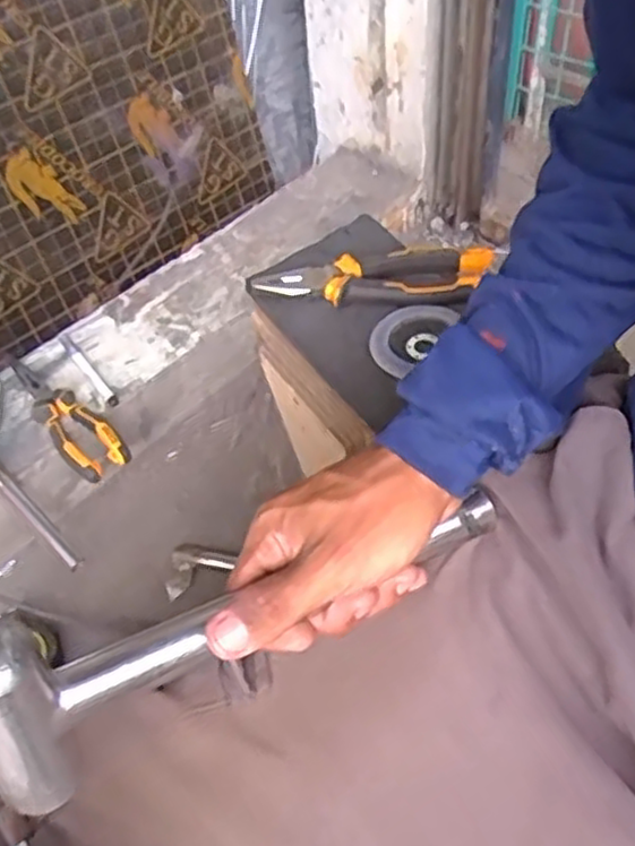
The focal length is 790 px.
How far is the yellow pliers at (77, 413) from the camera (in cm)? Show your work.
Edges: (8, 355), (118, 465)
True span parallel to the image plane ≈ 16.8 cm
Apparent span = √((118 − 8)² + (465 − 355)²) = 156 px
Depth = focal length × true span / apparent span = 790 × 16.8 / 156 = 85.1 cm
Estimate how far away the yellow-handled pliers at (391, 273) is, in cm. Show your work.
Edges: (248, 280), (488, 274)
True span parallel to the image plane ≈ 19.9 cm
Apparent span = √((488 − 248)² + (280 − 274)²) = 240 px
Depth = focal length × true span / apparent span = 790 × 19.9 / 240 = 65.5 cm
